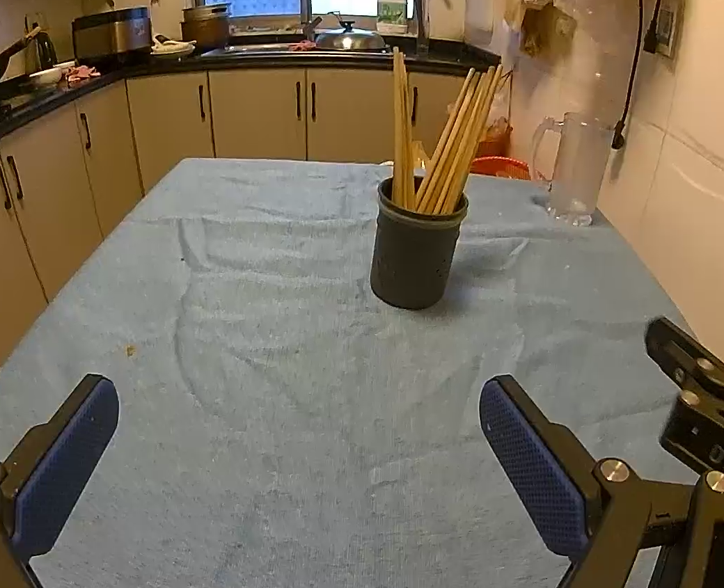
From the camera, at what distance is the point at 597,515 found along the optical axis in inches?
2.63

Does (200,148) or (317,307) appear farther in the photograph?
(200,148)

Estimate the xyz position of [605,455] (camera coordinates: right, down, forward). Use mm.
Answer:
(191, 127, 276)

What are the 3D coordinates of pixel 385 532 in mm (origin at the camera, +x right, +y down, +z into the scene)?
(19, 144, 230)

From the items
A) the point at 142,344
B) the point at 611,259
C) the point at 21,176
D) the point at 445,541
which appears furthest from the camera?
the point at 21,176

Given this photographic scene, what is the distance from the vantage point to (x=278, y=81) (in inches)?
54.21

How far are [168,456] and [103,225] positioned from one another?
55.66 inches

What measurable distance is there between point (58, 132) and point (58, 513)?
135.2 centimetres

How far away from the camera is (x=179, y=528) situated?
21.3 cm

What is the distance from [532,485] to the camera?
0.09 m

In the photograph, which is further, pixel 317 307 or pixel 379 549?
pixel 317 307

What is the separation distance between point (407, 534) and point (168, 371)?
214 mm

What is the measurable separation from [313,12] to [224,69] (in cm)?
74.9

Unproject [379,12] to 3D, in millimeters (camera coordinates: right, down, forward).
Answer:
(126, -1304, 1691)

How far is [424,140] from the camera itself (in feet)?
5.00

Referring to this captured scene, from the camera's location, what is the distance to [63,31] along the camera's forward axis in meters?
1.40

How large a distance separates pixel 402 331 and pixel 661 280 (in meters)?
0.54

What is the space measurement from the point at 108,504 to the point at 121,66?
166.3 cm

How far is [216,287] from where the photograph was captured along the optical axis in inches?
15.65

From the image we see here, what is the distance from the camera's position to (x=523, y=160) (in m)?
1.23

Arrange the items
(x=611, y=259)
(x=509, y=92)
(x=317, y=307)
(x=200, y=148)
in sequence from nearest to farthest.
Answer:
(x=317, y=307)
(x=611, y=259)
(x=509, y=92)
(x=200, y=148)

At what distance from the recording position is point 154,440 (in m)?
0.26

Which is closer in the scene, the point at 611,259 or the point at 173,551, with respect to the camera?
the point at 173,551
